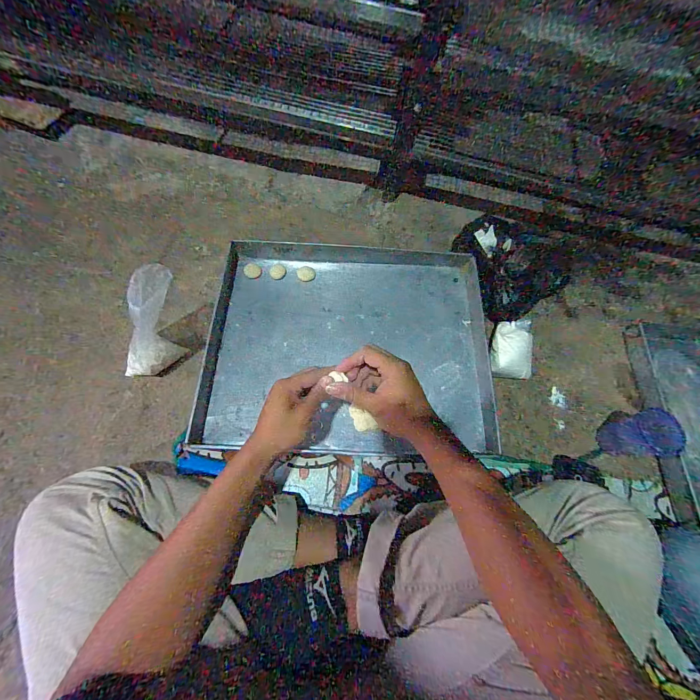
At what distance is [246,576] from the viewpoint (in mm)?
410

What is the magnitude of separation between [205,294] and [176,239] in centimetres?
16.7

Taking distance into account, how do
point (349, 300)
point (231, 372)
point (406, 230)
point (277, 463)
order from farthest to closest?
point (406, 230), point (349, 300), point (231, 372), point (277, 463)

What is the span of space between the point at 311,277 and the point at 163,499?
47.7 cm

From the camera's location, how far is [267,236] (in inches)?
30.42

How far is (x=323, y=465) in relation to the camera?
569 mm

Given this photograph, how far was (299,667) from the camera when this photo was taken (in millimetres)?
361

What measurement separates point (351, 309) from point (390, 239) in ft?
0.694

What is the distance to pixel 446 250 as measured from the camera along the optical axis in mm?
740

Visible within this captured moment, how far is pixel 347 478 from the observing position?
568mm

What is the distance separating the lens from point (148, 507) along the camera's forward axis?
1.335ft

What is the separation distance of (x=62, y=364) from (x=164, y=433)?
0.811 ft

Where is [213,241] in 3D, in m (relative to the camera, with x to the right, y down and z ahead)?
(-0.312, -0.248, 0.766)

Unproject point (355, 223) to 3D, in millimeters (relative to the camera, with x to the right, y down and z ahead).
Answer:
(12, -305, 806)

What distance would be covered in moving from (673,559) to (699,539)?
0.203 feet

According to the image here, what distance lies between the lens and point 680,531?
57.5 centimetres

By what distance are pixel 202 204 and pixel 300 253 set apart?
29.0cm

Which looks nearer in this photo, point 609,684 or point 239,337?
point 609,684

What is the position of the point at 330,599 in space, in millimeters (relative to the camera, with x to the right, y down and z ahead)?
(-25, 307, 412)

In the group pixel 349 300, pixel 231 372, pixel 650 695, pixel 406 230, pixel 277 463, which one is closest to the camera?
pixel 650 695

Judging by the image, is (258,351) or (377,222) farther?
(377,222)

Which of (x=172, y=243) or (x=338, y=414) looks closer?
(x=338, y=414)

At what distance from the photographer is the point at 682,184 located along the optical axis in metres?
0.512
